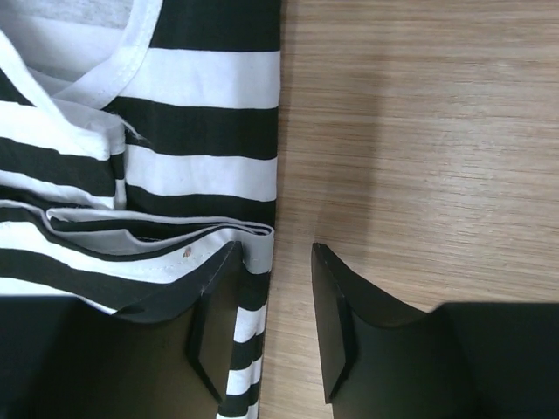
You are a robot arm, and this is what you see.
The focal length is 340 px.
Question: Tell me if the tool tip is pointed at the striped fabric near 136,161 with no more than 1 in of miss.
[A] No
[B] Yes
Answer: A

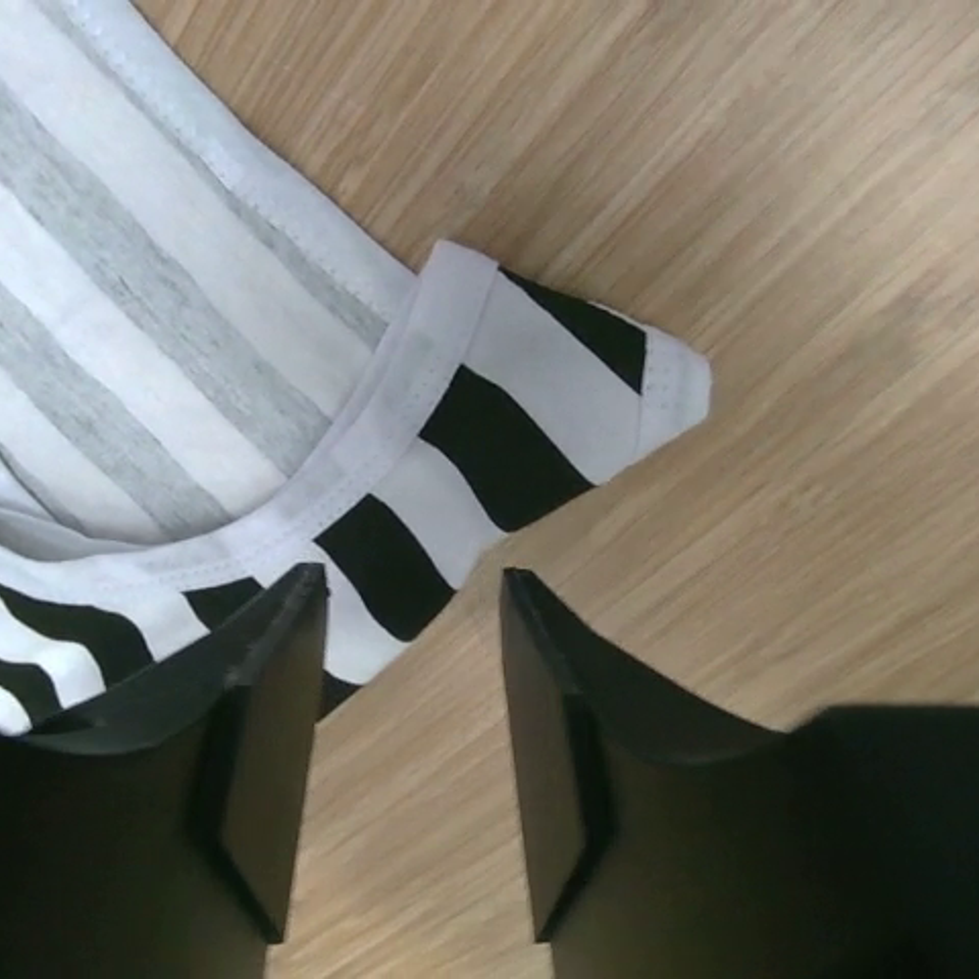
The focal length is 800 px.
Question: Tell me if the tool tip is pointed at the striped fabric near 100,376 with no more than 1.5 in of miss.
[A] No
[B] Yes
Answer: A

